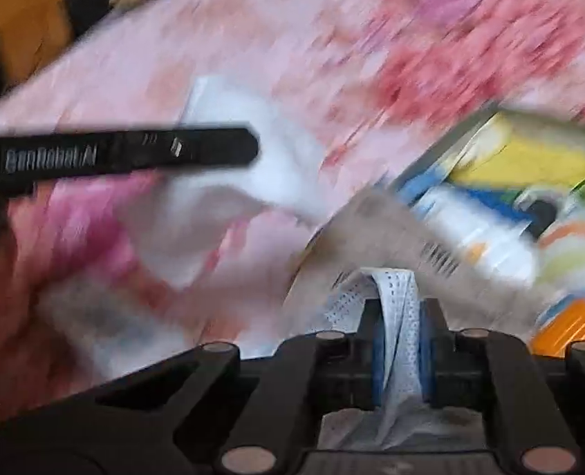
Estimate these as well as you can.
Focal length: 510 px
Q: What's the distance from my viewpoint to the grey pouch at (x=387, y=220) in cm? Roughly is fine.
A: 29 cm
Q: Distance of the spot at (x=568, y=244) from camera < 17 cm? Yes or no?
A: No
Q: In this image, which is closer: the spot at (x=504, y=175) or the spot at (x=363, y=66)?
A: The spot at (x=504, y=175)
